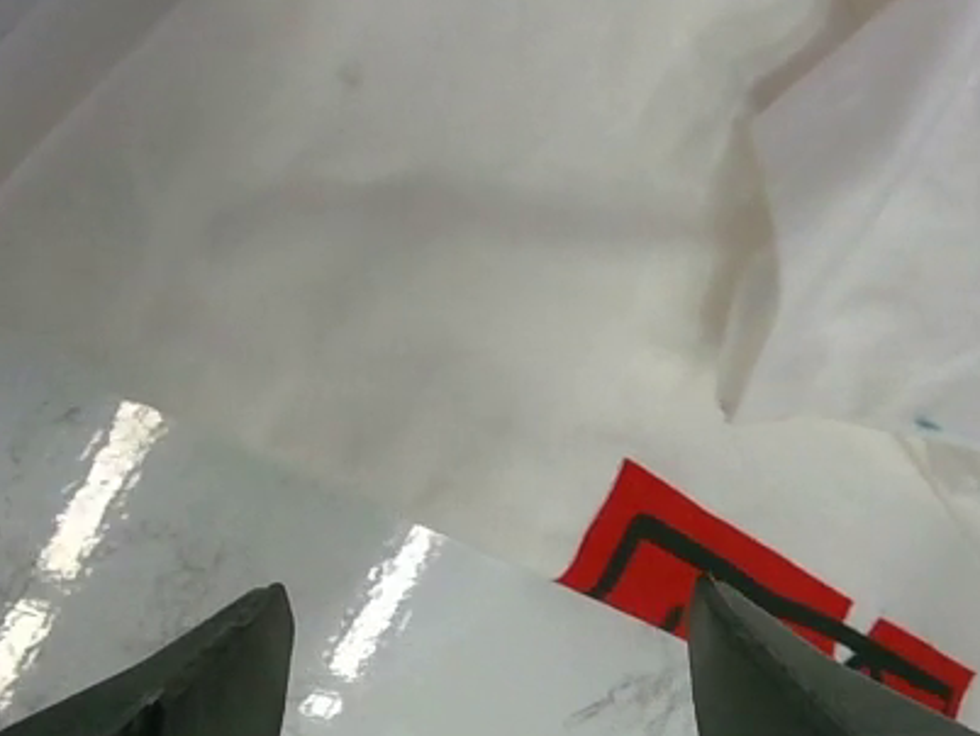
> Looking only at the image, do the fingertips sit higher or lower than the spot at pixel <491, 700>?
In the image, the fingertips appear higher than the spot at pixel <491, 700>.
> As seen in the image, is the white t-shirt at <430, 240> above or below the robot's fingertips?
The white t-shirt at <430, 240> appears above the robot's fingertips in the image.
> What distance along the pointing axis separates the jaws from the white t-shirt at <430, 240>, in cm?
Estimated 9.3 centimeters.
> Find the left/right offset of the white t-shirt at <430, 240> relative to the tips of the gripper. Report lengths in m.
From here, 0.012 meters left.
